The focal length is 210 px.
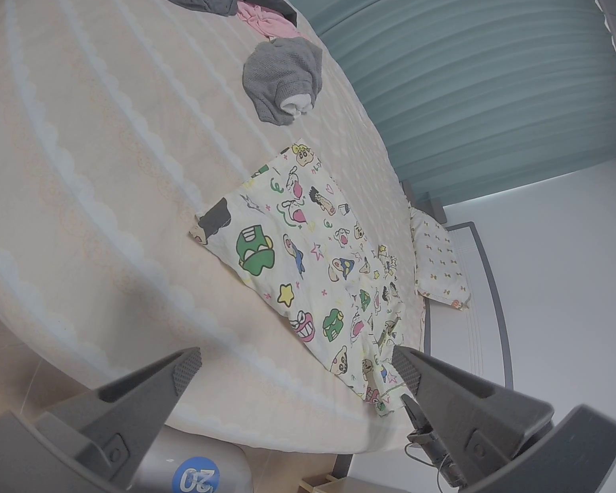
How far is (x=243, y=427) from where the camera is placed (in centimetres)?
15.9

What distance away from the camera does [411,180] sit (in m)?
1.68

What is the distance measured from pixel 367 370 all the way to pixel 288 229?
310 mm

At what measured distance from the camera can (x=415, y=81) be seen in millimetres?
1084

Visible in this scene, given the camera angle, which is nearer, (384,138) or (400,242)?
(400,242)

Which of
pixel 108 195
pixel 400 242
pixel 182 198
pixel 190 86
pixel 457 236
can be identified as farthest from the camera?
pixel 457 236

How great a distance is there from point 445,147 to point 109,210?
1.90 metres

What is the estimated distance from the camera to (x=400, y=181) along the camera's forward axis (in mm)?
1721

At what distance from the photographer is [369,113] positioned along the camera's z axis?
134.9cm

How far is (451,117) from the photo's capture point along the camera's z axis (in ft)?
3.87

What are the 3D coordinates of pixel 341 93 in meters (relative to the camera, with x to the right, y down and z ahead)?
(0.154, -0.664, 0.772)

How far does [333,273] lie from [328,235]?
79 millimetres

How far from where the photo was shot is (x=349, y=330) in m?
0.32

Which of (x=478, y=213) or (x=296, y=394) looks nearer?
(x=296, y=394)

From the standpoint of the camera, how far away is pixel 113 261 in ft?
0.36

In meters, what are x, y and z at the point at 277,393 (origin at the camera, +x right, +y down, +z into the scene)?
(-0.032, 0.165, 0.200)

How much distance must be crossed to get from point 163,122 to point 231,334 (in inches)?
8.61

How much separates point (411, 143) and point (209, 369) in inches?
71.51

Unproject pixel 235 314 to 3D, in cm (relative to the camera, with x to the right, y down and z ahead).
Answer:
(-6.8, 6.5, 18.4)

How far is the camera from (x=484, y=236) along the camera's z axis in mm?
1279

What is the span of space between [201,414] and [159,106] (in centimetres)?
29.6

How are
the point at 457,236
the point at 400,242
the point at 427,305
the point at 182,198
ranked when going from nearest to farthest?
the point at 182,198 < the point at 400,242 < the point at 427,305 < the point at 457,236
